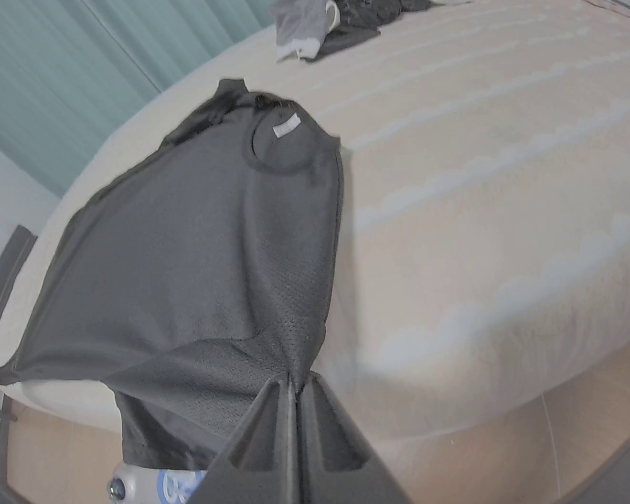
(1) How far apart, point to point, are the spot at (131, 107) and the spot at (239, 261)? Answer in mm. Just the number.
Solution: 1981
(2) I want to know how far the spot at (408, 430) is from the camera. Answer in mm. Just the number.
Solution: 102
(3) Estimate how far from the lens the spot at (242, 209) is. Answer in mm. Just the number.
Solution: 171
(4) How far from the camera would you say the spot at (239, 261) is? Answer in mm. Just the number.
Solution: 147
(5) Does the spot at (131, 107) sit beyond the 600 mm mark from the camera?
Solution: yes
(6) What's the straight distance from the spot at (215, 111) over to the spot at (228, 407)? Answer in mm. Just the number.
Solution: 333
